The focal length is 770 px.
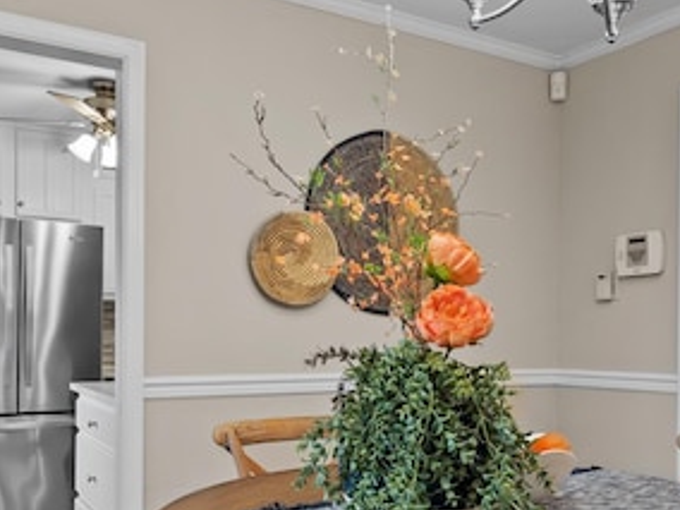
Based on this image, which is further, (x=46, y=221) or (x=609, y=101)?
(x=46, y=221)

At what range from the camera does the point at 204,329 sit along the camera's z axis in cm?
288

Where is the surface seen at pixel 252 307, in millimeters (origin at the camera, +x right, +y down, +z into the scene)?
(-335, 210, 2996)

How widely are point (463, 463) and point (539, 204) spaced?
2.86 m

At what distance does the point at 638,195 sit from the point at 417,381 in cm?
265

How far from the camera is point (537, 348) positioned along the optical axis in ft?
12.1

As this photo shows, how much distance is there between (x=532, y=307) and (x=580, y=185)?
624mm

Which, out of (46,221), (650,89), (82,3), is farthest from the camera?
(46,221)

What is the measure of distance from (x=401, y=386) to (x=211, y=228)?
194 centimetres

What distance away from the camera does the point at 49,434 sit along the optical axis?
4637 millimetres

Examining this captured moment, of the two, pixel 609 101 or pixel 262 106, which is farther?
pixel 609 101

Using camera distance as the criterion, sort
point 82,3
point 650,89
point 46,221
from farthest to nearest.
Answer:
point 46,221 > point 650,89 > point 82,3

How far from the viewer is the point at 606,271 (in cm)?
352

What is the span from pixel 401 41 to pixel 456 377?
260 cm

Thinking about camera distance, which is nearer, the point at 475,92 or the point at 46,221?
the point at 475,92

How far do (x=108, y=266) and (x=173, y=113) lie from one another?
2.40 meters

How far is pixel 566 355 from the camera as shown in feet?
12.1

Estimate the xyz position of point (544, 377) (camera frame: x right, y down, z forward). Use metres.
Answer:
(0.99, 0.60, 3.68)

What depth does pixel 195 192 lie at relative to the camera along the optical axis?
290cm

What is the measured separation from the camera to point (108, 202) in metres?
5.08

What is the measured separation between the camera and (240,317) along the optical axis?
297cm

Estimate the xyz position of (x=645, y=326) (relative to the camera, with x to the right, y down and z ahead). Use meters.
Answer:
(1.33, 0.32, 3.31)

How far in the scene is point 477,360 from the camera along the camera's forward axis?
342 centimetres
